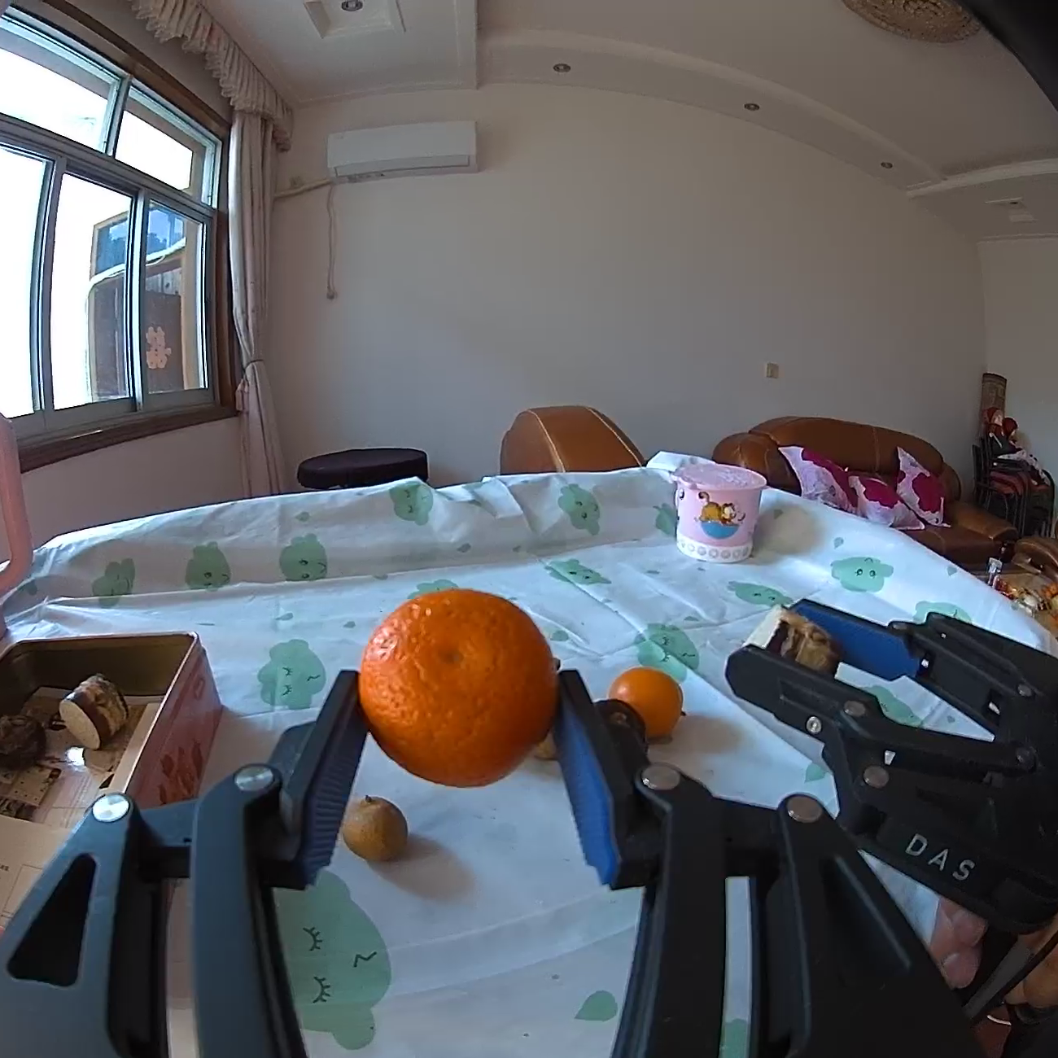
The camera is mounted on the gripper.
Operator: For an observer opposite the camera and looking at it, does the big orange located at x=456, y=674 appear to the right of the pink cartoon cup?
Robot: Yes
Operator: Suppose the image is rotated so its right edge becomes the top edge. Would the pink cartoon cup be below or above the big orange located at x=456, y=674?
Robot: Above
